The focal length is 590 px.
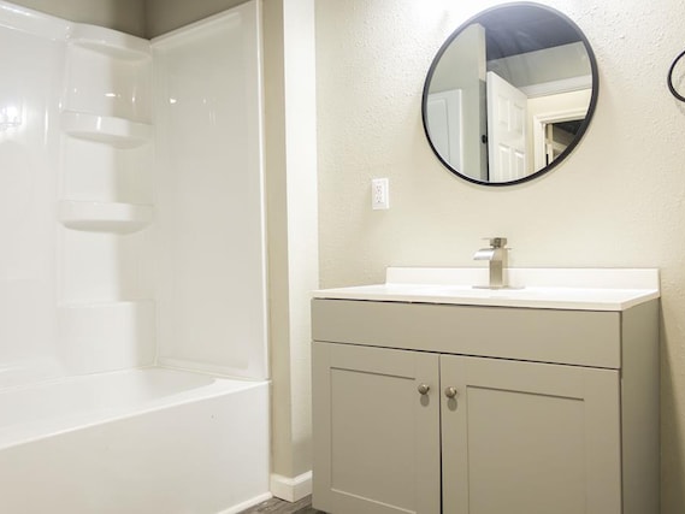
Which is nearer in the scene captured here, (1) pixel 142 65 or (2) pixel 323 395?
(2) pixel 323 395

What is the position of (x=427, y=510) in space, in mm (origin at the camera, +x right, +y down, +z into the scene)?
(236, 702, 1640)

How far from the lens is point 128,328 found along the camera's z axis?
8.88ft

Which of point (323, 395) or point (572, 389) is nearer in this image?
point (572, 389)

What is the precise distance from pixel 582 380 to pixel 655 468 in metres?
0.53

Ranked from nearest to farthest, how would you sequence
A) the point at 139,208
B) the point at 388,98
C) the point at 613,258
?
1. the point at 613,258
2. the point at 388,98
3. the point at 139,208

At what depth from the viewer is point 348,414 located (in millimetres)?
1811

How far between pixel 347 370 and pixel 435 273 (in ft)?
1.74

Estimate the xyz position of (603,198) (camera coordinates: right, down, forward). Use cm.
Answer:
(80, -18, 182)

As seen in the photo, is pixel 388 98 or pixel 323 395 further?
pixel 388 98

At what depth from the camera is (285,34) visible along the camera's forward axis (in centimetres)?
235

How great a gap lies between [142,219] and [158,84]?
64 centimetres

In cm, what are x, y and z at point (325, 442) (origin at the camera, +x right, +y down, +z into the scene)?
(-5, 58, 186)

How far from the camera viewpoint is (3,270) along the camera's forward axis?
7.73 ft

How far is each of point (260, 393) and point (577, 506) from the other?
1265mm

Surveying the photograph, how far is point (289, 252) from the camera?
2.34 meters

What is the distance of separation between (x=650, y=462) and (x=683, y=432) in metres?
0.16

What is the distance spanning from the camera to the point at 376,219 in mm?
2322

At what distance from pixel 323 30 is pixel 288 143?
1.72 feet

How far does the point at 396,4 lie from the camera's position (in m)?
2.26

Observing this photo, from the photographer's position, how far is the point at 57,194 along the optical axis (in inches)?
99.7

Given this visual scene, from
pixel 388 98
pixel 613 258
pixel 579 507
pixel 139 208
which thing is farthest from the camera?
pixel 139 208

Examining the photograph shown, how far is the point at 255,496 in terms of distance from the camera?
89.2 inches
